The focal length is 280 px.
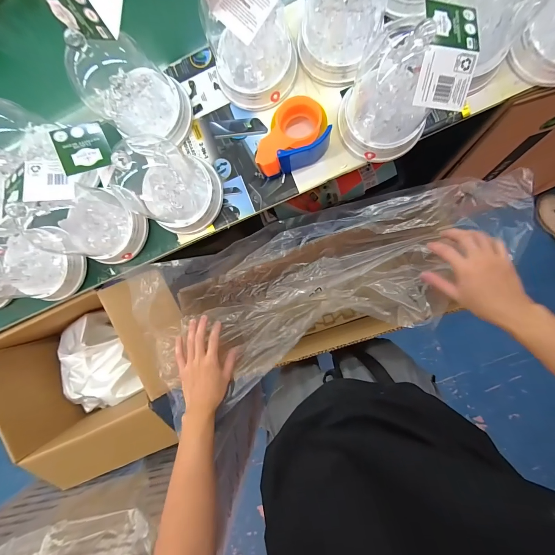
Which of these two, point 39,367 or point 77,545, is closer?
point 77,545

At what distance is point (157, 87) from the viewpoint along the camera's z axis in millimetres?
510

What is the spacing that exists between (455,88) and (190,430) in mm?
629

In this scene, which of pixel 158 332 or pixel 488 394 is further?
pixel 488 394

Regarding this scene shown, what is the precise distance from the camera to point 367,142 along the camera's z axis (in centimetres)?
50.3

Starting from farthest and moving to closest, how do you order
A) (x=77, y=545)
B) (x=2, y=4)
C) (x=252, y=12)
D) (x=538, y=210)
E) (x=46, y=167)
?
(x=538, y=210) → (x=2, y=4) → (x=77, y=545) → (x=46, y=167) → (x=252, y=12)

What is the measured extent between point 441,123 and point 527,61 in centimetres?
16.2

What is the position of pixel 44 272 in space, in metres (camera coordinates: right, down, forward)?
(-0.467, -0.011, 0.562)

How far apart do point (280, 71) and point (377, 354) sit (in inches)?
22.73

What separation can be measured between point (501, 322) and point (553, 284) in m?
1.343

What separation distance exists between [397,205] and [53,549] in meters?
0.864

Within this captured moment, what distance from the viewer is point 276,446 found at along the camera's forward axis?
1.374 ft

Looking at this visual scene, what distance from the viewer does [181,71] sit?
0.564m

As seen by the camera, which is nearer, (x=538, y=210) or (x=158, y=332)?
(x=158, y=332)

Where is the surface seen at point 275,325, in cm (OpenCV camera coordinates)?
(-0.4, 10.4, 60.2)

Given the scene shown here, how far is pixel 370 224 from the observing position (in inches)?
20.82

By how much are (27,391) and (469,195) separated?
1.084m

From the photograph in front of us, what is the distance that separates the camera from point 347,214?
54.4 cm

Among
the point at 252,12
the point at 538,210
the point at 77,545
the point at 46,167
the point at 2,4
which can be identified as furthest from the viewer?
the point at 538,210

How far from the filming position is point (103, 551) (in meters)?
0.479

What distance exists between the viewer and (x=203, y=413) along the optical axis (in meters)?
0.480

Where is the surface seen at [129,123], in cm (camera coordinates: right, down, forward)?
(-27.3, -28.4, 51.6)

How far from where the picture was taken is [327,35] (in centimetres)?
47.6
